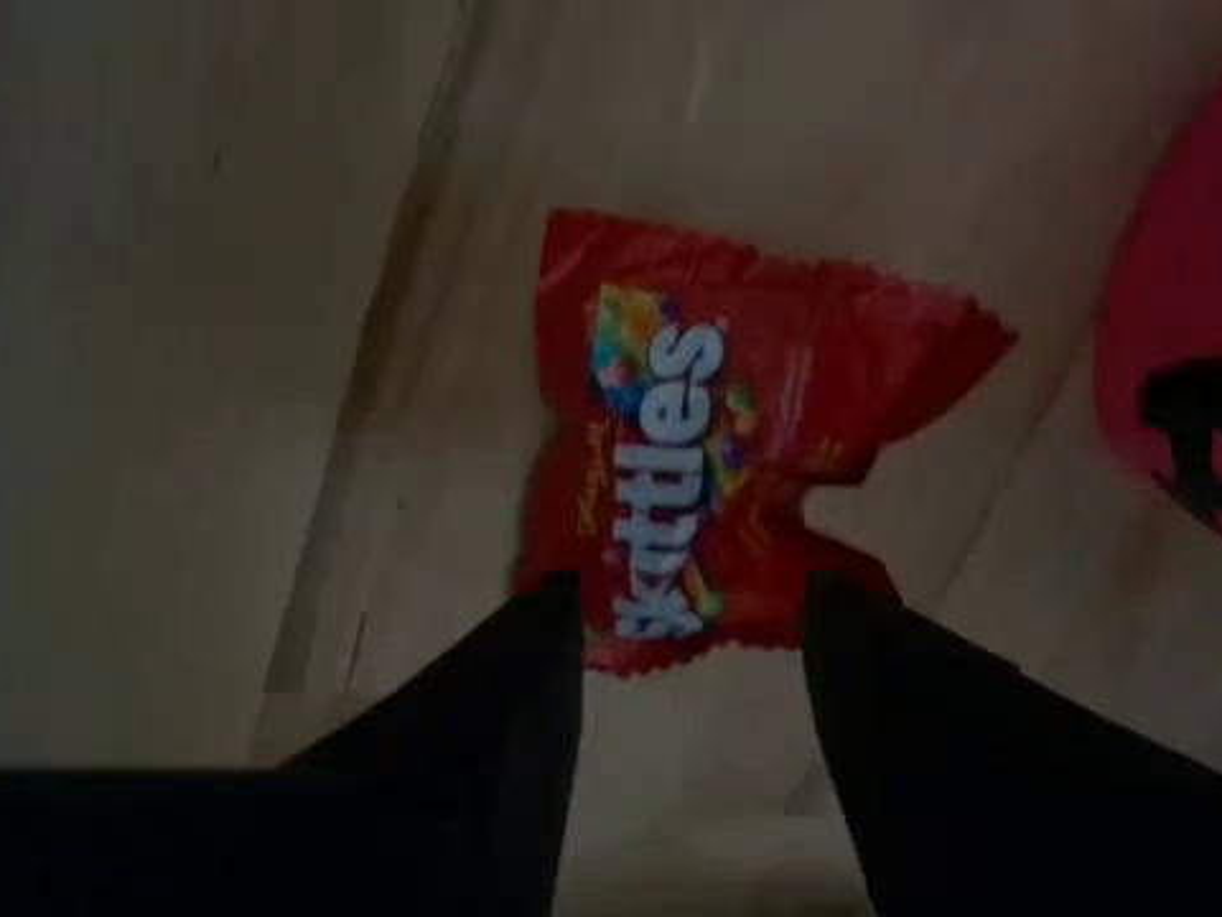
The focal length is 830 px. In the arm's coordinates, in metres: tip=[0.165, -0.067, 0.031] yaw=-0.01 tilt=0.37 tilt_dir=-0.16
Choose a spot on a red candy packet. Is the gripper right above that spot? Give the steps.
Red candy packet: at (742, 365)
Going straight down, the gripper lands at: (650, 547)
Offset right in the picture ~ 0.016 m
Offset up in the picture ~ 0.026 m
Picture right, in the arm's axes = (cos(yaw), sin(yaw)) = (cos(-0.01), sin(-0.01)) = (1.000, -0.010)
Picture up, in the arm's axes = (-sin(yaw), cos(yaw)) = (0.010, 1.000)
Move = offset right * picture right + offset up * picture up = 0.016 * (1.000, -0.010) + 0.026 * (0.010, 1.000) = (0.016, 0.026) m
Target = tip + move = (0.165, -0.067) + (0.016, 0.026) = (0.181, -0.041) m
Length of the move = sqrt(0.016**2 + 0.026**2) = 0.031 m
Lined up (within 0.02 m)? 0.031 >= 0.02, so no
